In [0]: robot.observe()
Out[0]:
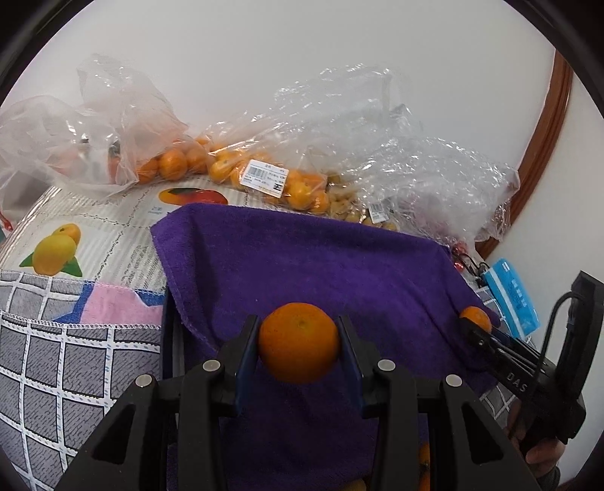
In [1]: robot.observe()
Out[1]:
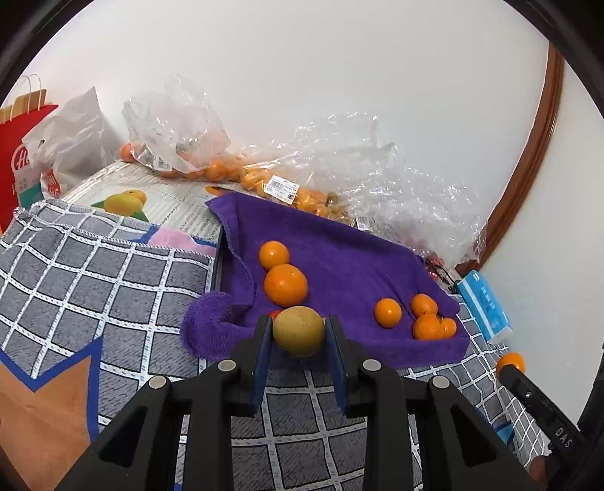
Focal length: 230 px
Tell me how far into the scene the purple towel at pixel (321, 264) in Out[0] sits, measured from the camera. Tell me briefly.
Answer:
Close to 226 mm.
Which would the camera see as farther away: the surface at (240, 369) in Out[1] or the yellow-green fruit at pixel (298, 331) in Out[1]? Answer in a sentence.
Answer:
The yellow-green fruit at pixel (298, 331) in Out[1] is more distant.
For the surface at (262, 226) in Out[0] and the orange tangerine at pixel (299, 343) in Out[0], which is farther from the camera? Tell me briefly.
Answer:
The farther one is the surface at (262, 226) in Out[0].
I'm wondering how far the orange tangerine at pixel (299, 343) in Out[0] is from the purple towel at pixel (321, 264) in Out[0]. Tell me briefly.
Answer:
Straight line: 137 mm.
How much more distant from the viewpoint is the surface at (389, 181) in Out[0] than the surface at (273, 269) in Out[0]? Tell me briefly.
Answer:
89 mm farther.
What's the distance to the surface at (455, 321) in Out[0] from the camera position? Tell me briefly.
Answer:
Looks like 235 mm.
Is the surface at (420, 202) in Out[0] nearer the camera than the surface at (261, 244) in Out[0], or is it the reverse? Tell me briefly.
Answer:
The surface at (261, 244) in Out[0] is in front.
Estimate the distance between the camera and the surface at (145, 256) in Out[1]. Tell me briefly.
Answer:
Somewhere near 188 mm.
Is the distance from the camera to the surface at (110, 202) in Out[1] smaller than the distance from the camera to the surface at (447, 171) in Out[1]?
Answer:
yes
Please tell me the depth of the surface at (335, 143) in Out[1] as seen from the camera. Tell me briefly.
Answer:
It's roughly 381 mm from the lens.
